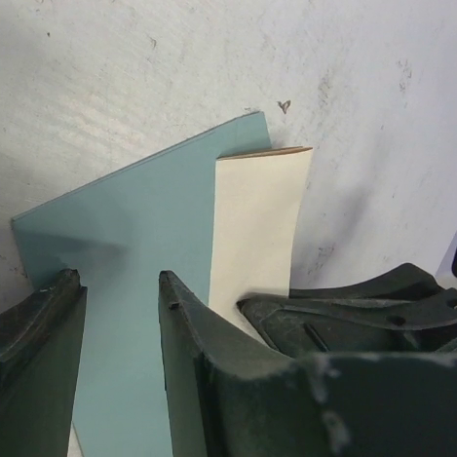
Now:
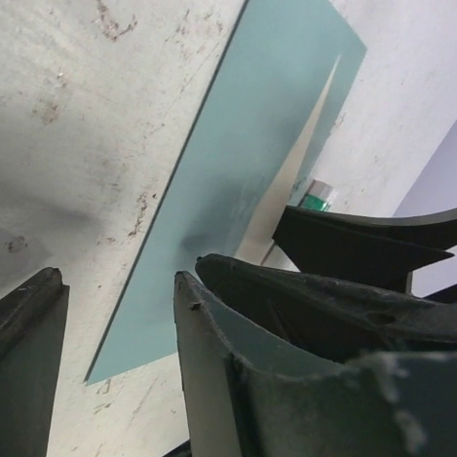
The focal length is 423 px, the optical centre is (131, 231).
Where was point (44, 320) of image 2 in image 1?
on the gripper
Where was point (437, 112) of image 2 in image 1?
[448, 196]
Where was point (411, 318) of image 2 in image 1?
moved
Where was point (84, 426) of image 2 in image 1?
out of view
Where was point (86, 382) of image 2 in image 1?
out of view
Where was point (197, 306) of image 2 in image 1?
on the gripper
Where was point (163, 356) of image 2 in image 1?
out of view
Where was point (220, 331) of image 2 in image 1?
on the gripper
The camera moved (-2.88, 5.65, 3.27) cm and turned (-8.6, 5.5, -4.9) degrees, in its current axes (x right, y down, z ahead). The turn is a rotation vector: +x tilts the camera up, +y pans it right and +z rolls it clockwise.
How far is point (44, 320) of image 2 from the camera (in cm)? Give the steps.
Same point in image 1: it moves with the camera, so can't triangulate
Estimated depth ~ 11.6 cm
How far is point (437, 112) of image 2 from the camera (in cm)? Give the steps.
Same point in image 1: (448, 196)
Lens distortion: too large to triangulate
Estimated depth ~ 52.8 cm
